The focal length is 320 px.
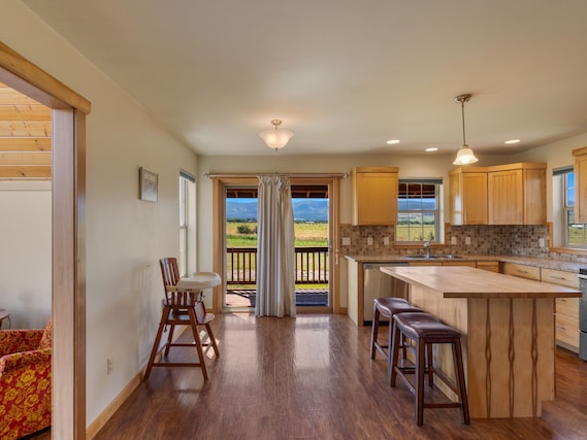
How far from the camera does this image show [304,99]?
273 centimetres

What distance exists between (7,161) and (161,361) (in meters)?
2.31

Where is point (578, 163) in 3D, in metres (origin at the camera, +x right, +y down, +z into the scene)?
(3.17, -0.63, 3.70)

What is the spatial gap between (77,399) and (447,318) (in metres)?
2.65

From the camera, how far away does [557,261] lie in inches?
164

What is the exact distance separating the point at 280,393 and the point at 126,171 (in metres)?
2.18

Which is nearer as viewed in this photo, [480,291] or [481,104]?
[480,291]

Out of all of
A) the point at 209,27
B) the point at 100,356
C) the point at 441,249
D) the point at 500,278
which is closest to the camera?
the point at 209,27

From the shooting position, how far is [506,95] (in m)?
2.74

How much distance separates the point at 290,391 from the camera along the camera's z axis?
8.57 ft

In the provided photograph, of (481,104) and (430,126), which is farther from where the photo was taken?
(430,126)

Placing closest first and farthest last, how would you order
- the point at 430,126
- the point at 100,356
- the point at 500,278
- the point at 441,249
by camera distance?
the point at 100,356, the point at 500,278, the point at 430,126, the point at 441,249

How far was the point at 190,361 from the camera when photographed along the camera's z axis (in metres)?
3.15

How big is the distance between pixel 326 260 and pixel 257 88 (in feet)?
10.6

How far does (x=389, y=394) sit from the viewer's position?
2.60m

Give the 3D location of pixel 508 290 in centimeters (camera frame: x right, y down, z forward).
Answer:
(143, 47, 219)

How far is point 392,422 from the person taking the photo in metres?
2.22

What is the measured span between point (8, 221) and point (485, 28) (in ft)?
13.2

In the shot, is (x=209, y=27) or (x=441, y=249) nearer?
(x=209, y=27)

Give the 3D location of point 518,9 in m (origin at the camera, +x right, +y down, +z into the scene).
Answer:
(1.11, -1.05, 1.63)

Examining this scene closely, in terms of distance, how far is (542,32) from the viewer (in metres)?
1.84

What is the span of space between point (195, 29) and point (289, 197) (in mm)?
3219

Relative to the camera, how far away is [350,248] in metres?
5.00
